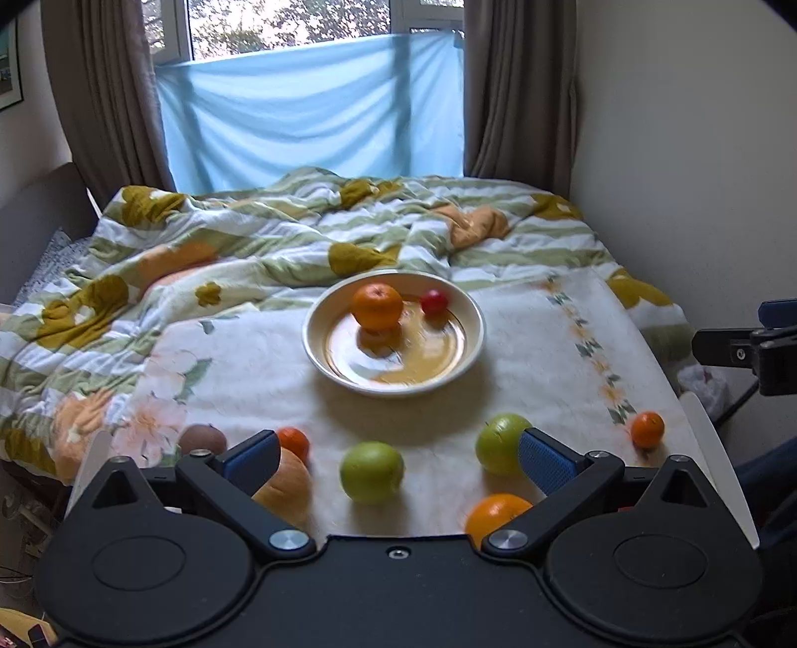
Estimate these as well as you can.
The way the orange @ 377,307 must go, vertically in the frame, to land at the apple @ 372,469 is down.
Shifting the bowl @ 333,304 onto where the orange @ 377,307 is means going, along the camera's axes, 5.6cm to the right, 0.8cm down and 4.1cm back.
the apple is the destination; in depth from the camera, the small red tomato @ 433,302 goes closer
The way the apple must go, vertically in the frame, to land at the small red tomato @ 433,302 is up.
